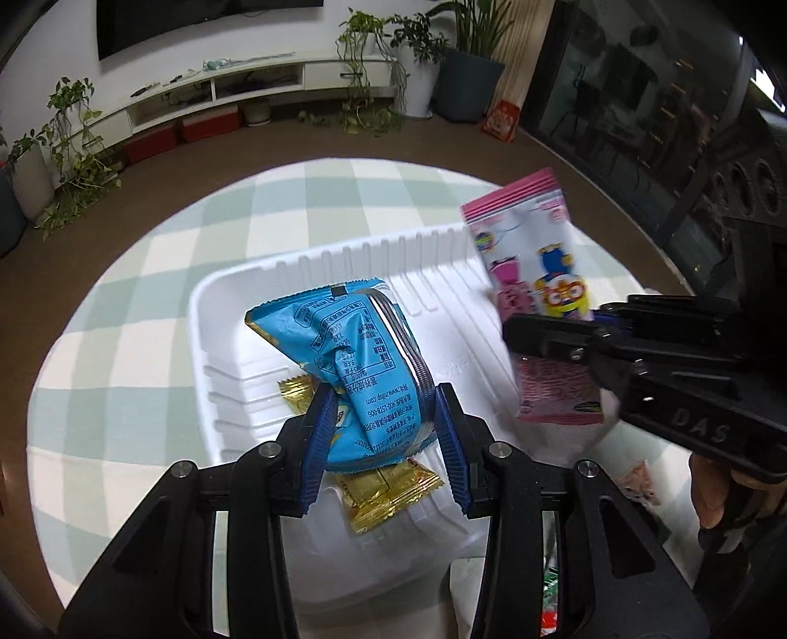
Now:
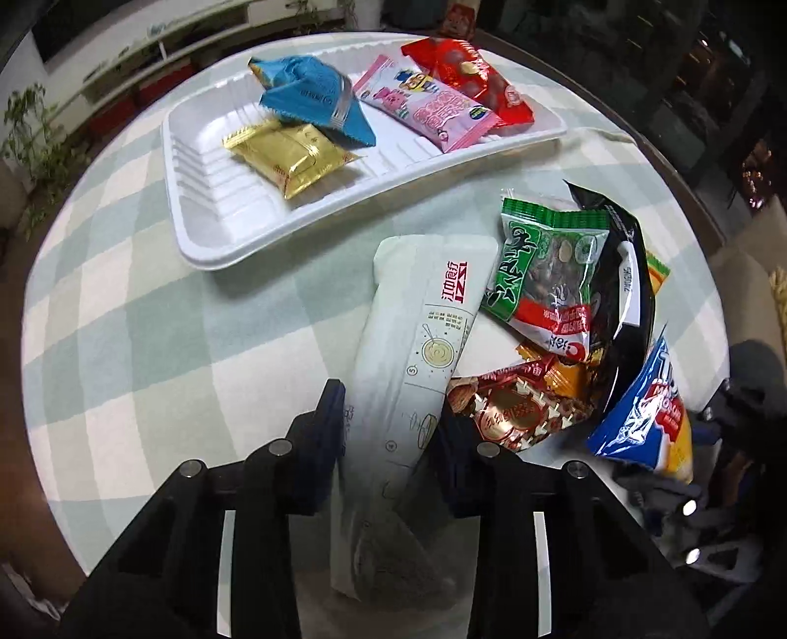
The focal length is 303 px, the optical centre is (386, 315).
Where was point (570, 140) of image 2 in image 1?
hidden
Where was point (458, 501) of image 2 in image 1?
on the gripper
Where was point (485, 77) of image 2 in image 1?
hidden
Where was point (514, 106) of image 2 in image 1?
hidden
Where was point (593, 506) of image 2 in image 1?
on the gripper
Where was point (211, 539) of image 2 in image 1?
on the gripper
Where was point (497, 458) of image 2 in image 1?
on the gripper
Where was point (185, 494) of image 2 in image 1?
on the gripper
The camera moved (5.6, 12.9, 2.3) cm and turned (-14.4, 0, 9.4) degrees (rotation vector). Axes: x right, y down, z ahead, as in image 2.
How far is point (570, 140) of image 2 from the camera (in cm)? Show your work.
Same point in image 1: hidden, so can't triangulate
Depth ≈ 20.9 cm
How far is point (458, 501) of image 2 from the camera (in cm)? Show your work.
Same point in image 1: it moves with the camera, so can't triangulate
Depth ≈ 6.6 cm
